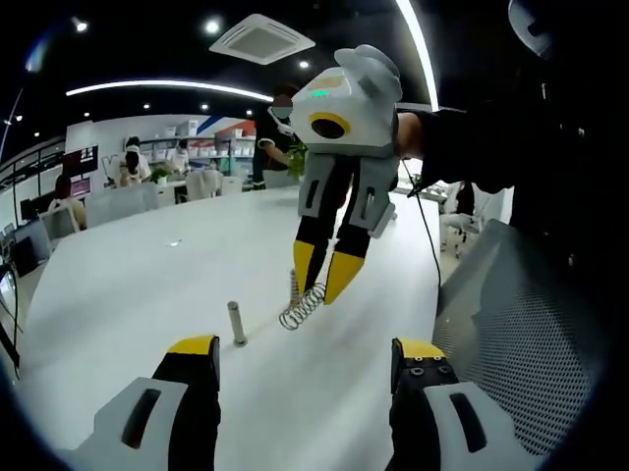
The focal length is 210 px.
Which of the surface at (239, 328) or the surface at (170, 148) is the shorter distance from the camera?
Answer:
The surface at (239, 328)
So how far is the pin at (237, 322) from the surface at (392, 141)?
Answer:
About 219 mm
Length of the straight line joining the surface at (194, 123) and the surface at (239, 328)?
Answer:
About 5761 mm
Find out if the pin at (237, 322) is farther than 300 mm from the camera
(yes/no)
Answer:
No
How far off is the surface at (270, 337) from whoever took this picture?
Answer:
About 226 mm
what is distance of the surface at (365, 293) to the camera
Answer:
About 321 mm
